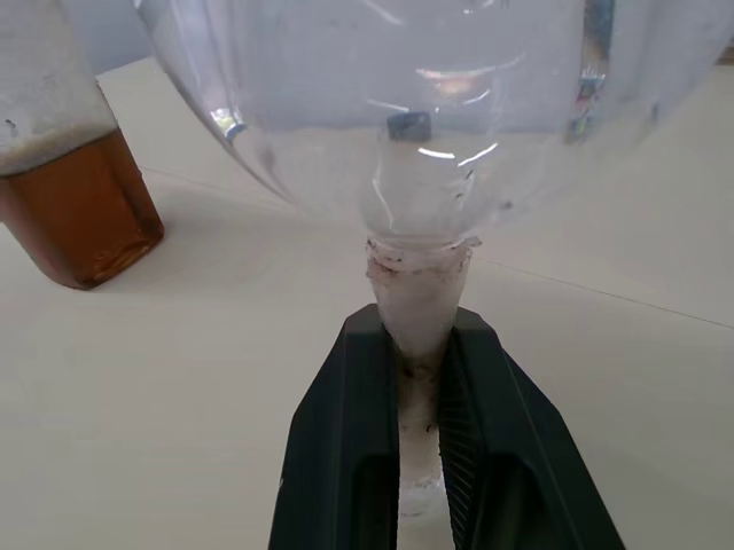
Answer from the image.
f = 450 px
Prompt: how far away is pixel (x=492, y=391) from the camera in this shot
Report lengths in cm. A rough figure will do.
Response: Approximately 6 cm.

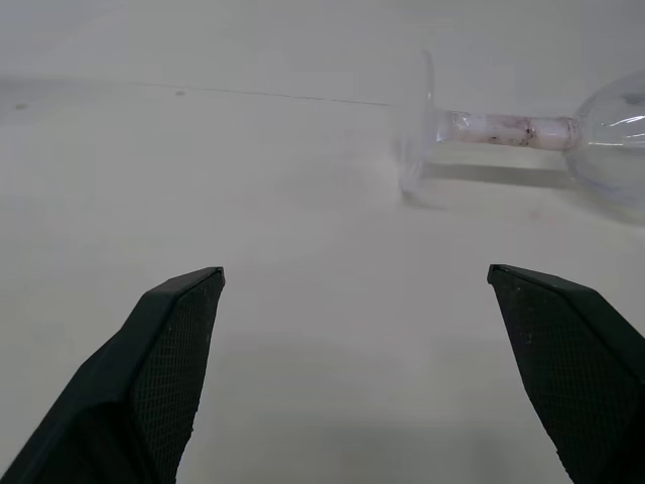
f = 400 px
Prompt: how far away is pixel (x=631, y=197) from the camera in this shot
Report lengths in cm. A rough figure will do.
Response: Approximately 19 cm.

